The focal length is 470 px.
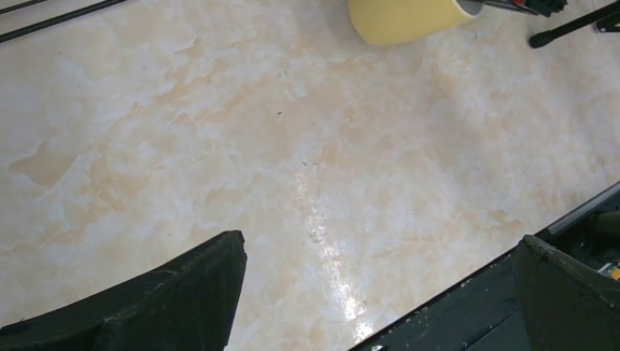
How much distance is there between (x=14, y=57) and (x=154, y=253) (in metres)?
0.177

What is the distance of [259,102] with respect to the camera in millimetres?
439

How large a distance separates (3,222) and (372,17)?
12.89 inches

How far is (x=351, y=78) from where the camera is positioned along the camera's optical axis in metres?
0.477

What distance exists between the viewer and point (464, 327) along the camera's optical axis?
0.475 meters

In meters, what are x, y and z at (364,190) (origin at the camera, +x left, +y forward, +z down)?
(-0.055, 0.462, 0.015)

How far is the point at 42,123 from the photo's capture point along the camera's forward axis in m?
0.376

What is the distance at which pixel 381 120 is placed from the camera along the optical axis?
482 millimetres

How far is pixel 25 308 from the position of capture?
0.354 meters

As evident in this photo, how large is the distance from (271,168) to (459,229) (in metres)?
0.218

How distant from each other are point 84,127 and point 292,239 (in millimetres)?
189

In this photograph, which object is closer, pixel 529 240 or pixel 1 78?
pixel 529 240

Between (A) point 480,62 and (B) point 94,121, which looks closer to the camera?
(B) point 94,121

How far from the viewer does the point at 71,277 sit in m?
0.367

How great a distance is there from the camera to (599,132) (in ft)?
1.986

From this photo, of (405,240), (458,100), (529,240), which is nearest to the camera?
(529,240)

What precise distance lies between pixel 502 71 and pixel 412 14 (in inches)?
9.10

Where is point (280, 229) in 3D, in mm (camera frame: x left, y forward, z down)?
(25, 427, 49)

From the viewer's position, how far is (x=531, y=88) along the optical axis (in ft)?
1.865

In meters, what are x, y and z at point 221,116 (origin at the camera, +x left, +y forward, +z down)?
(0.076, 0.424, -0.051)

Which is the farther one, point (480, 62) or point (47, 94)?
point (480, 62)

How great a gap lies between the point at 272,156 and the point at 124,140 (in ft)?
0.398

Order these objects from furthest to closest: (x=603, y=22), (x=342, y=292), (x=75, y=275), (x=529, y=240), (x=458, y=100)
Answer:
1. (x=603, y=22)
2. (x=458, y=100)
3. (x=342, y=292)
4. (x=75, y=275)
5. (x=529, y=240)
